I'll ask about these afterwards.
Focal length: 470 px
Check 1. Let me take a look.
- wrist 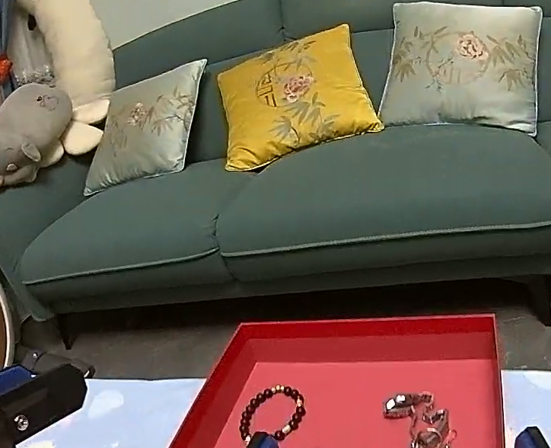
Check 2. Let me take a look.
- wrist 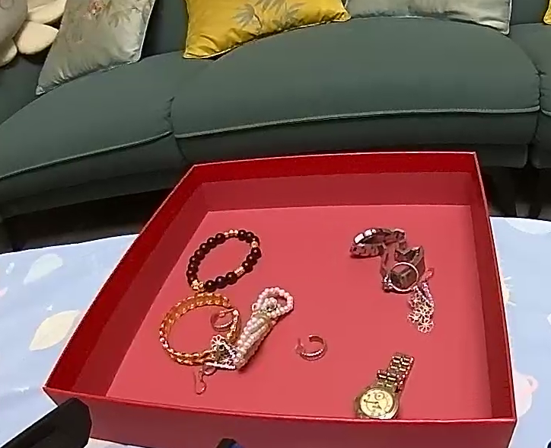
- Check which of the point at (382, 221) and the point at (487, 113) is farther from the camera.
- the point at (487, 113)
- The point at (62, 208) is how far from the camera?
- roughly 1.5 m
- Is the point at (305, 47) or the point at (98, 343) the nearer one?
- the point at (98, 343)
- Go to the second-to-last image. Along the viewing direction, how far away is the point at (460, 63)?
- roughly 1.1 m
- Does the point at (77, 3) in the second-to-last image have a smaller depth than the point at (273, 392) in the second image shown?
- no
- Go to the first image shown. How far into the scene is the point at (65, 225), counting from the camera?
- roughly 1.3 m
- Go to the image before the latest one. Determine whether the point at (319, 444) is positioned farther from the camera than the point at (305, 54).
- no
